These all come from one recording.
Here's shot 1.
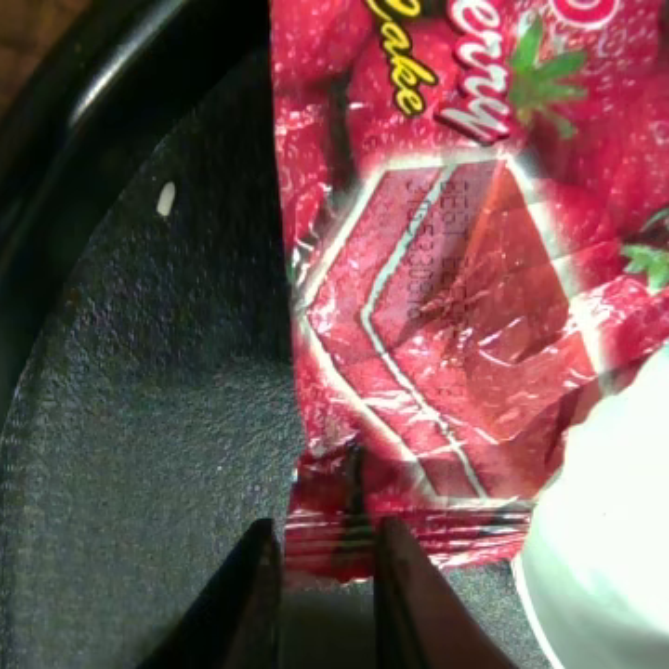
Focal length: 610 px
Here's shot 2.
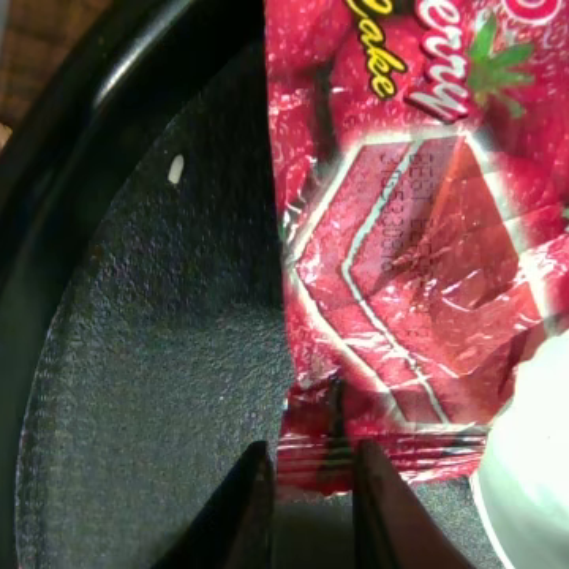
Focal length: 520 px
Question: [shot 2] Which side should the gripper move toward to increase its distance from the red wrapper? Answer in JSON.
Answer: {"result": "left"}

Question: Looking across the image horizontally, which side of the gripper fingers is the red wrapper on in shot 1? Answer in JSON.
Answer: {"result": "right"}

